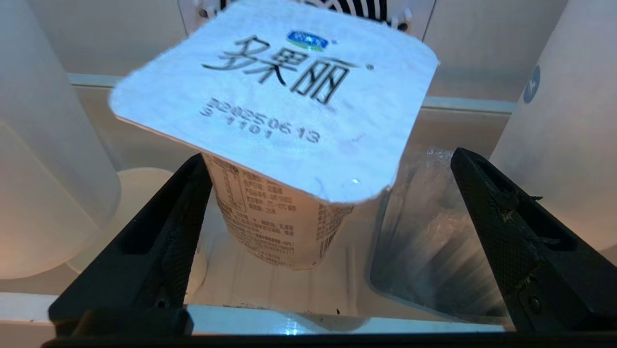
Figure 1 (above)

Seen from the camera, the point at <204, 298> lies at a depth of 25 cm.
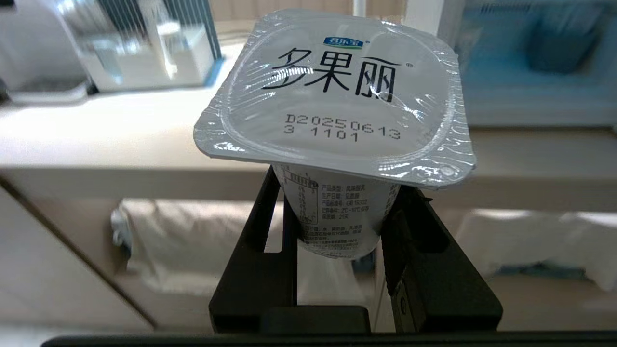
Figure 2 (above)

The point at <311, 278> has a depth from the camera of 89 cm.
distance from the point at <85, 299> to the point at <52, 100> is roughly 67 cm
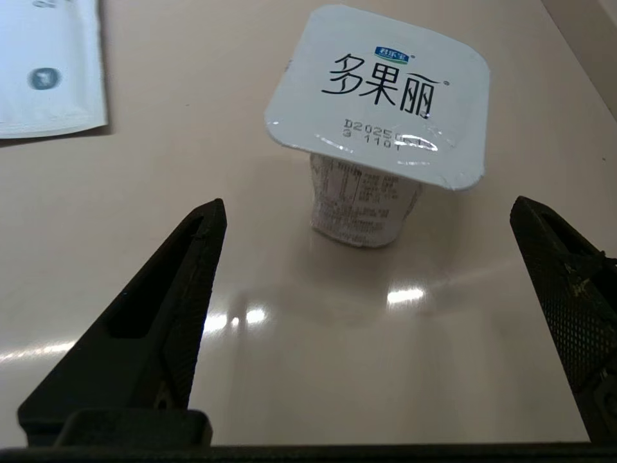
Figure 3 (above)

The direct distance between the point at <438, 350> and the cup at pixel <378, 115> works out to 9 cm.
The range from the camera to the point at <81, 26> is 22 cm.
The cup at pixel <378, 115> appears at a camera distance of 13 cm.
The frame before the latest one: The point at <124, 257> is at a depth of 102 cm.
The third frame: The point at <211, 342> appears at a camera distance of 15 cm.
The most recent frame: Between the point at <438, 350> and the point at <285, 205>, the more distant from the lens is the point at <285, 205>.
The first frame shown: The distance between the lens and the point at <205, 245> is 28 cm.
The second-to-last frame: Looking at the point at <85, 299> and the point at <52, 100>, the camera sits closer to the point at <52, 100>.
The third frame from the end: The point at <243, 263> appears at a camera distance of 27 cm.
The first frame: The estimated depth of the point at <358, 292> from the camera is 26 cm.
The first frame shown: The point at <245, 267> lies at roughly 27 cm from the camera.
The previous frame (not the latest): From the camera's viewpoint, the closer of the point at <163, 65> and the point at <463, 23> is the point at <463, 23>.
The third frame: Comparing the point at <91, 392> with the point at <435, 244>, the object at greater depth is the point at <435, 244>.
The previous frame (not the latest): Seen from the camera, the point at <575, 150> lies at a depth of 54 cm.
